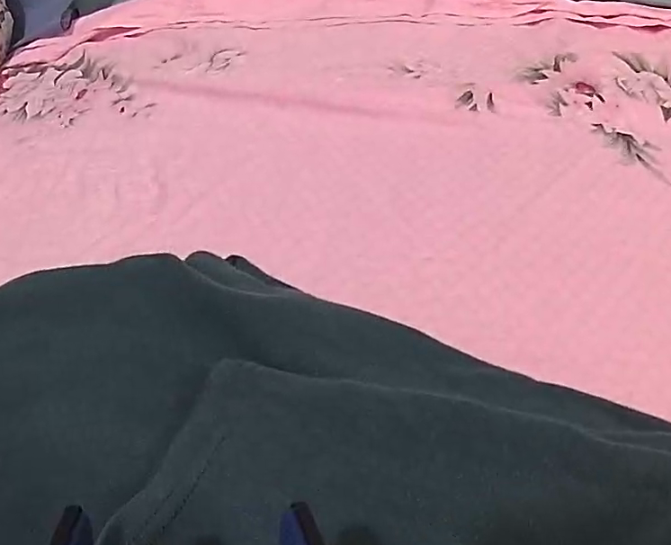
Operator: How far off is the pants at column 378, row 442 from whoever took this picture?
1. 7.6 cm 2. 16.0 cm
Robot: 2
Operator: How far away does the surface at column 498, row 388 sit from the point where this was shot?
1. 8.7 cm 2. 17.7 cm
Robot: 2
Operator: does the surface at column 128, row 44 exceed 35 cm in distance from the camera
1. Yes 2. No
Robot: 1
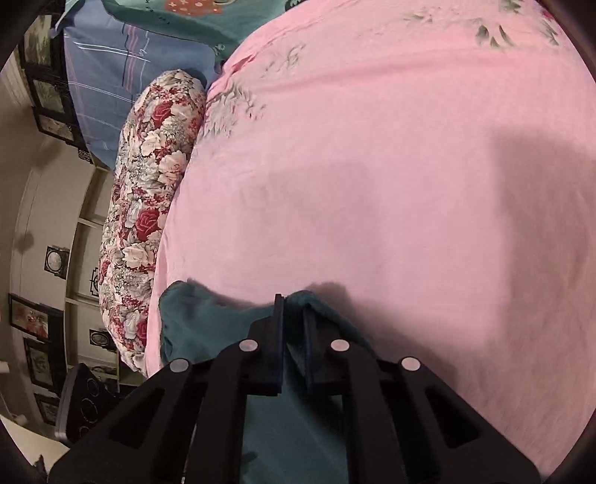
Operator: How far off is the pants at column 209, row 324 from whoever took this picture?
1. 16.7 cm 2. 34.7 cm 3. 8.0 cm 4. 72.3 cm
Robot: 1
Operator: How far away does the floral pillow at column 148, row 208 sit from the point where this was shot?
1. 22.8 cm 2. 42.9 cm
Robot: 2
Operator: does the surface at column 421, row 111 exceed 7 cm in distance from the camera
1. Yes 2. No
Robot: 1
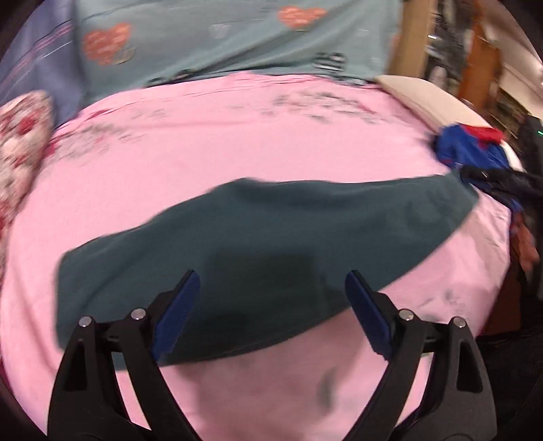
Operator: How far off is the dark green pants at column 271, row 244 from whoever took this picture?
1. 9.6 cm 2. 18.6 cm
Robot: 2
Operator: How far away does the pink bedsheet at column 237, row 135 sit from the point where this was shot?
1. 32.5 cm 2. 60.3 cm
Robot: 1
Operator: does the surface at column 418, row 157 exceed 60 cm in distance from the camera
1. No 2. Yes
Robot: 1
